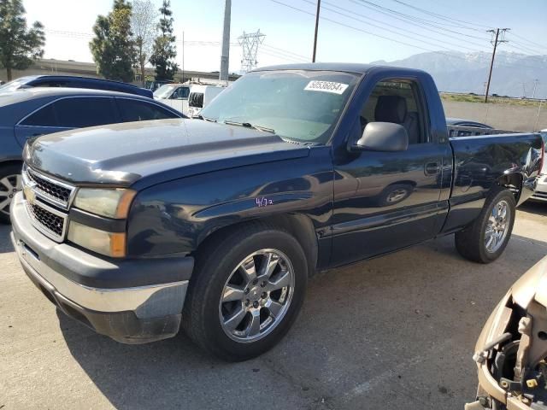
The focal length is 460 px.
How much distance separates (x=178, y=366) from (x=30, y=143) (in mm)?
1906

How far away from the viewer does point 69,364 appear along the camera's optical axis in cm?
283

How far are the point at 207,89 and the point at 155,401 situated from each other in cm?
1416

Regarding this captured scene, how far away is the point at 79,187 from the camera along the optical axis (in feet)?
8.01

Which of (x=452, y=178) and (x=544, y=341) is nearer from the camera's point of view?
(x=544, y=341)

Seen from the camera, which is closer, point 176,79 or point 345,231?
point 345,231

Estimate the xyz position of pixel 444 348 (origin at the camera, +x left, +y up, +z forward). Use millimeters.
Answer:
(-1244, -1051, 3330)

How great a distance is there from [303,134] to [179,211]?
125 centimetres

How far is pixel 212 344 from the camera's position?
274 centimetres

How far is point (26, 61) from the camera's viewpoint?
37.7 meters

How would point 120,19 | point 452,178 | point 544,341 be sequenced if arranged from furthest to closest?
point 120,19 > point 452,178 > point 544,341

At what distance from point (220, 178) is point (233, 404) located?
128 cm

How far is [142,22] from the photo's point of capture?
41062 mm

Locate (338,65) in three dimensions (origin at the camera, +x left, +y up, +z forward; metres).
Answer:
(-0.54, 1.16, 3.80)

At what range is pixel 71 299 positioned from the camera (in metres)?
2.40

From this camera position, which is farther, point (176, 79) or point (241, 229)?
point (176, 79)

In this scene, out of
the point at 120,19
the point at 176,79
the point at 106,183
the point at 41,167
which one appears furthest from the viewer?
the point at 176,79

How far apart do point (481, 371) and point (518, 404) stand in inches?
7.7

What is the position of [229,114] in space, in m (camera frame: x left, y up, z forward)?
(0.37, 0.76, 3.87)

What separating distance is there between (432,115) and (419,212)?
87cm

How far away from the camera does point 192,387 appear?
2.69 metres

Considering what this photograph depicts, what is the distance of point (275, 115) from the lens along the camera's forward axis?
140 inches

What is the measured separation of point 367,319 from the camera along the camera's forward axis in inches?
145
